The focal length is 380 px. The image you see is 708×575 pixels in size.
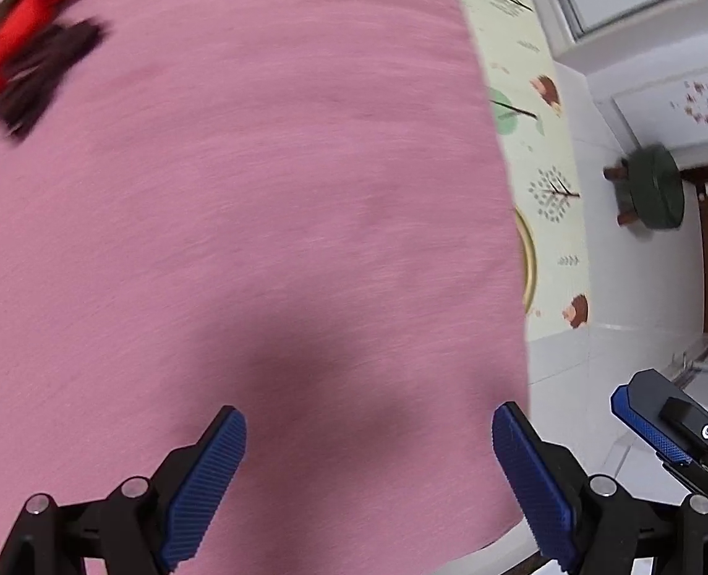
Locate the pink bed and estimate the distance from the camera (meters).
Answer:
(244, 146), 0.221 meters

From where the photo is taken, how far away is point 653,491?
96.5 centimetres

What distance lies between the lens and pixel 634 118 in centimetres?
104.9

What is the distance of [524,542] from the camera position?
1.084 metres

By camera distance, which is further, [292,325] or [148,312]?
[292,325]

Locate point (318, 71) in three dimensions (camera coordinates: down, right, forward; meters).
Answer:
(-0.153, -0.026, 0.239)

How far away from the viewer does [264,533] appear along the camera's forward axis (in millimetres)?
219

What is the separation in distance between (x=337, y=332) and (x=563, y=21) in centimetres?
140.9

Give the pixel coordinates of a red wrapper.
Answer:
(28, 28)

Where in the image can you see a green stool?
(652, 186)

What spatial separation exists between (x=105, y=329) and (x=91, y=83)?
0.531 ft

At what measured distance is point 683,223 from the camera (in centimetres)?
147.5

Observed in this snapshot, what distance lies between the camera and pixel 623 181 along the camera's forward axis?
1.191 meters

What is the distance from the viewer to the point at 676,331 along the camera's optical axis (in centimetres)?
145.6

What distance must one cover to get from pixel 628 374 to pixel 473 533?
138.7cm

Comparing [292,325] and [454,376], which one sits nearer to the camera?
[292,325]

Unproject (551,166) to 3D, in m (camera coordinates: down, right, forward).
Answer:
(-0.379, 0.597, 1.017)

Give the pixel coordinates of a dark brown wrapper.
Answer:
[40,75]

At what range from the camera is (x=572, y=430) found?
109.3cm

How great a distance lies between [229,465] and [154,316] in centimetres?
13.0

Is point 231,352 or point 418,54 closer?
point 231,352
